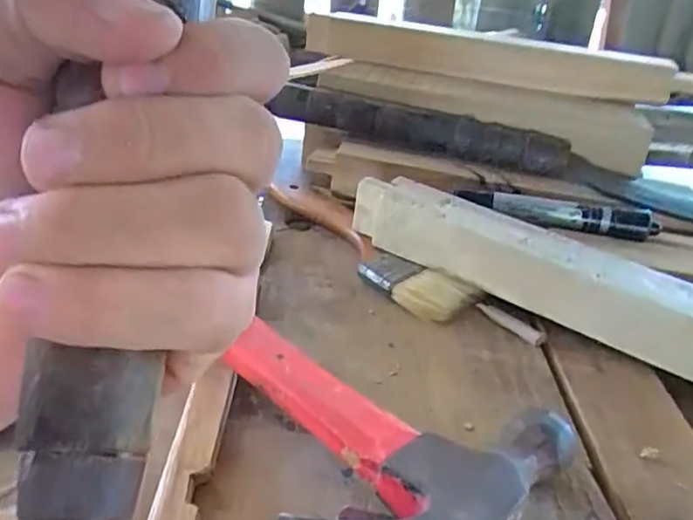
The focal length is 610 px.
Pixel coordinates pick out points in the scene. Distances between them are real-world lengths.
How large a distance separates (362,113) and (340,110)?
1.8cm

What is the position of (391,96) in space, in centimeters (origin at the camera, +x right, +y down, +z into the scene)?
(3.7, -13.5, 50.2)

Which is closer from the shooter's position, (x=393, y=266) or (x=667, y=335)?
(x=667, y=335)

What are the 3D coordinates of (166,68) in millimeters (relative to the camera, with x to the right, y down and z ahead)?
(-36, -38, 120)

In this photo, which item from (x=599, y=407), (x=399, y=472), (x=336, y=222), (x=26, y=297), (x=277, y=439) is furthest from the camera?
(x=336, y=222)

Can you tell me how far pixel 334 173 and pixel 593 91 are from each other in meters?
0.239

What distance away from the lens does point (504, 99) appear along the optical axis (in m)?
0.507

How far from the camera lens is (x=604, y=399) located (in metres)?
0.310

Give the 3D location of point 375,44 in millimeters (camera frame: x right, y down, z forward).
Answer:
(27, -197, 558)

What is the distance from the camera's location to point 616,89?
0.517 metres

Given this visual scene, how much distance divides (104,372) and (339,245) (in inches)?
11.96

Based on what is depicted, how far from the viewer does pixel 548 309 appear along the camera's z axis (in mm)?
345

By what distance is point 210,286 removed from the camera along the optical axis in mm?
125

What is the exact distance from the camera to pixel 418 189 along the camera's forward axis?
0.391 meters

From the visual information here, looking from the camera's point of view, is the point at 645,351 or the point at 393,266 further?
the point at 393,266

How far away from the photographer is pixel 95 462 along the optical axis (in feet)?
0.373

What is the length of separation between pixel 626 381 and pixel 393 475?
0.532ft

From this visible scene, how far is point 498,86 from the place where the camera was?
0.525 meters

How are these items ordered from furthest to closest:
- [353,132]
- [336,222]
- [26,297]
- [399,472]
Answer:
[353,132]
[336,222]
[399,472]
[26,297]

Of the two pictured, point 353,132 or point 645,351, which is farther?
point 353,132

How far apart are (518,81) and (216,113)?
45.6cm

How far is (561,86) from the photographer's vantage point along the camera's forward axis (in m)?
0.524
